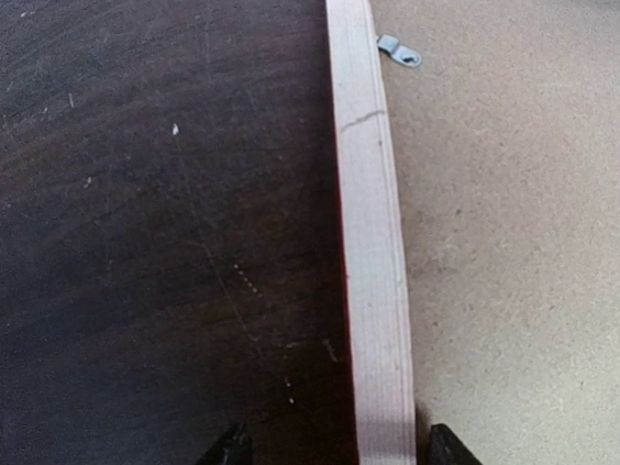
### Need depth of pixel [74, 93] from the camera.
approx. 131 mm

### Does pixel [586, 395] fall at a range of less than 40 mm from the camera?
nope

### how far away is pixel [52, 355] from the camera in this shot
approx. 109 mm

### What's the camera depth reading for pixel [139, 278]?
approx. 113 mm

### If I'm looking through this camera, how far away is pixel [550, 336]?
approx. 95 mm

